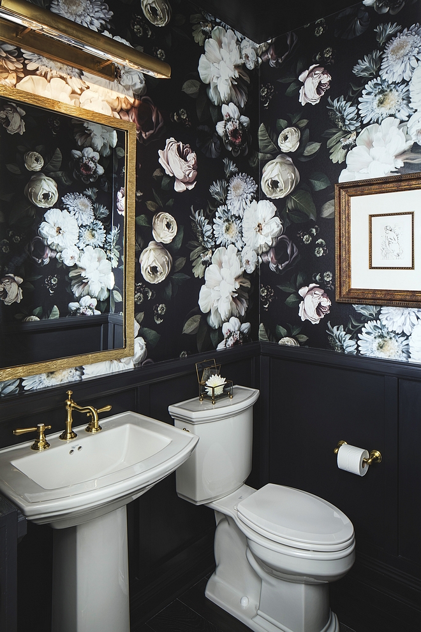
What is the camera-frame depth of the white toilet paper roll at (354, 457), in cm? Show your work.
Edges: (337, 454), (368, 465)
Physical size parallel to the image plane ≈ 14.2 cm
Size in the image = sqrt((368 - 337)^2 + (465 - 454)^2) = 33 px
Focal length ≈ 450 px
Distance from the camera = focal length * physical size / size in the image = 450 * 14.2 / 33 = 193.6 cm
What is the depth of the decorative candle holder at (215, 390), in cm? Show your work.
Edges: (213, 358), (213, 404)
Physical size parallel to the image plane ≈ 20.5 cm
Size in the image = 404 - 358 = 46 px
Distance from the camera = focal length * physical size / size in the image = 450 * 20.5 / 46 = 200.5 cm
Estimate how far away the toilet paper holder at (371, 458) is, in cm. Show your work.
Edges: (334, 448), (380, 461)
Physical size parallel to the image plane ≈ 21.2 cm
Size in the image = sqrt((380 - 334)^2 + (461 - 448)^2) = 48 px
Distance from the camera = focal length * physical size / size in the image = 450 * 21.2 / 48 = 198.8 cm
